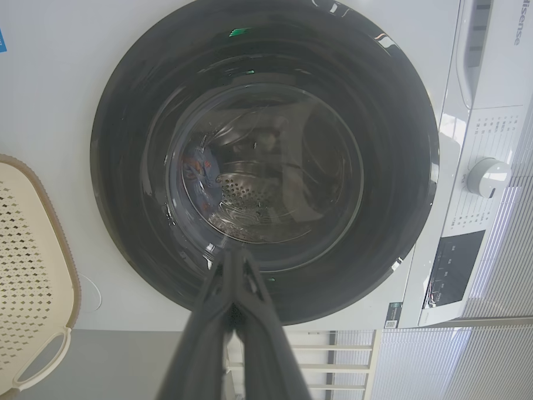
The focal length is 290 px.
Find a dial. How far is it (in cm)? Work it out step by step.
Pixel: (488, 176)
Edge pixels: (480, 195), (495, 158)
Size in the image = √((495 - 480)² + (195 - 158)²) = 40 px
Actual size ≈ 5.4 cm
Depth = focal length · actual size / size in the image = 290 · 5.4 / 40 = 39.1 cm
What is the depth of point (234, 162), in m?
0.473
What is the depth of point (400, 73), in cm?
32.7
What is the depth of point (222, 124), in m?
0.432
